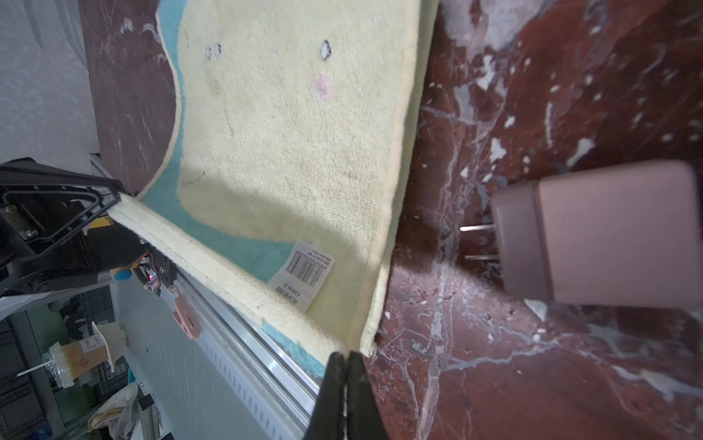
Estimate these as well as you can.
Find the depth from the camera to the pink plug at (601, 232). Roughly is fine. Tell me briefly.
Roughly 77 millimeters from the viewpoint.

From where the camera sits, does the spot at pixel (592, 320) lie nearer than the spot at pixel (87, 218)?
yes

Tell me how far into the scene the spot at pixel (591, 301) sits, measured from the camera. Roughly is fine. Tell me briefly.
Approximately 82 millimeters.

